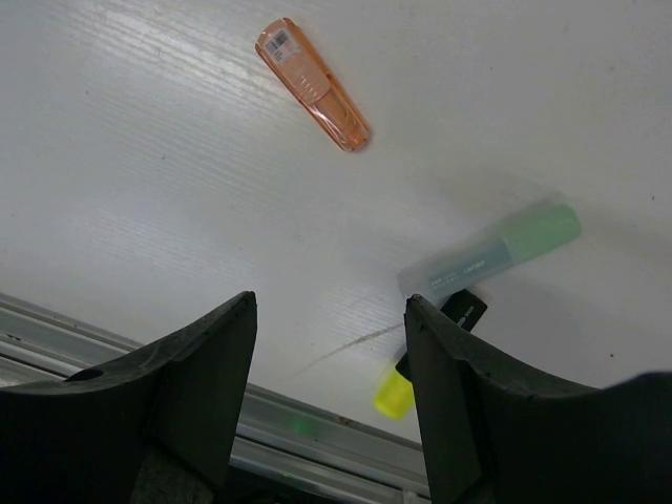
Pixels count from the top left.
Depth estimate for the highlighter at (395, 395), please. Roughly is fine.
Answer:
Roughly 29 cm.
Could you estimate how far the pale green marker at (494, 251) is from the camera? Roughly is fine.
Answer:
Roughly 26 cm.
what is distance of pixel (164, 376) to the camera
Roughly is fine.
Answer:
Roughly 8 cm.
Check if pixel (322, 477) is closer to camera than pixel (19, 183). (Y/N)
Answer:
N.
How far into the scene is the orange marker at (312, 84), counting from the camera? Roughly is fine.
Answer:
Roughly 24 cm.
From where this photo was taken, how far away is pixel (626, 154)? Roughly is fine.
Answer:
Roughly 26 cm.
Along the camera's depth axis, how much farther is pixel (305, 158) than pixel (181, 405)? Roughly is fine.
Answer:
Roughly 18 cm.
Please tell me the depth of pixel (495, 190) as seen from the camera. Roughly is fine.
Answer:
Roughly 26 cm.
